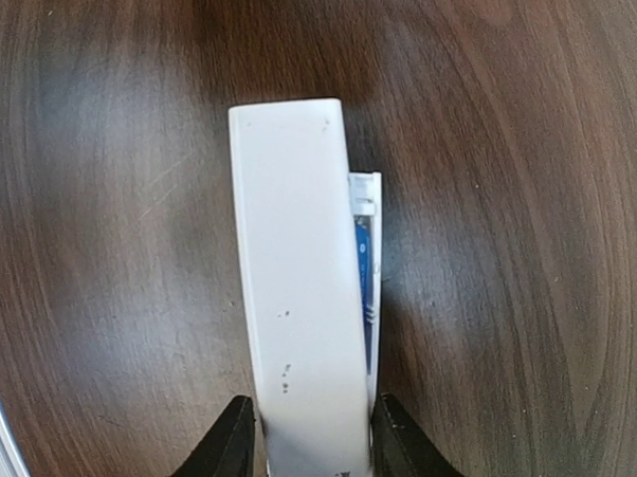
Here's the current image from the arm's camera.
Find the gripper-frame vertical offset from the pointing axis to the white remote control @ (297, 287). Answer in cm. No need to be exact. up by 4
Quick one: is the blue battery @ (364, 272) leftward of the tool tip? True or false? false
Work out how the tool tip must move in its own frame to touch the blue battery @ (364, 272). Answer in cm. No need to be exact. right by 1, up by 4 and forward by 2
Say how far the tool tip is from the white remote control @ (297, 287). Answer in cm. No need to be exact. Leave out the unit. 4
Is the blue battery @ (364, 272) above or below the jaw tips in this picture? above
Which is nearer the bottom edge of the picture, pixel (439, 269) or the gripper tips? the gripper tips
